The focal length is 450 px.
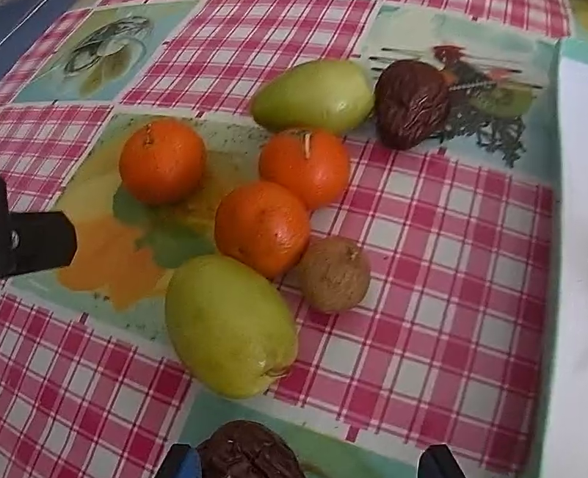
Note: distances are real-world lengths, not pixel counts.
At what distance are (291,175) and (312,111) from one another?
0.118 feet

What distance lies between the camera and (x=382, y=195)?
7.37 inches

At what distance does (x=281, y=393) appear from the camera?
151mm

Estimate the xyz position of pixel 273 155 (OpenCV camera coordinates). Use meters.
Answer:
(-0.008, -0.032, 0.170)

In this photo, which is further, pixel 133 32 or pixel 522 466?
pixel 133 32

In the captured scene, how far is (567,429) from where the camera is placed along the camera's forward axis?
0.412 ft

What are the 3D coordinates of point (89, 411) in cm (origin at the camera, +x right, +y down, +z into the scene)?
(-8.2, 6.5, 15.6)

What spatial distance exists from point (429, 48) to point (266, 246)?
0.165 m

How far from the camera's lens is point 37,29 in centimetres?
35.5

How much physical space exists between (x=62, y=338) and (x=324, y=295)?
118 mm

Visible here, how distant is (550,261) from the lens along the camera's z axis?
0.149 m

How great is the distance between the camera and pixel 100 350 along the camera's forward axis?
0.556 feet

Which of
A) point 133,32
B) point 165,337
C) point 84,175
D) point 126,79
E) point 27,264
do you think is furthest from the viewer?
point 133,32

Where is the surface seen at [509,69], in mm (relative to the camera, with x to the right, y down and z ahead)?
(117, -101, 221)

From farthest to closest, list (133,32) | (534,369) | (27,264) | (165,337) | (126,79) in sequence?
(133,32)
(126,79)
(165,337)
(534,369)
(27,264)

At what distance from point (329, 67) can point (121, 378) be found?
0.154 metres

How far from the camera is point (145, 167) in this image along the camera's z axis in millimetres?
180

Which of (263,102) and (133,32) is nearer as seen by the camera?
(263,102)

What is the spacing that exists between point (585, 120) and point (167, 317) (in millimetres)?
216

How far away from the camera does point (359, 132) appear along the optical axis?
208 millimetres

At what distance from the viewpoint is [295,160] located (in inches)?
6.48

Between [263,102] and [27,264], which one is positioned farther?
[263,102]

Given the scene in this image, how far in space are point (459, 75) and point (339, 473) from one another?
0.205 meters
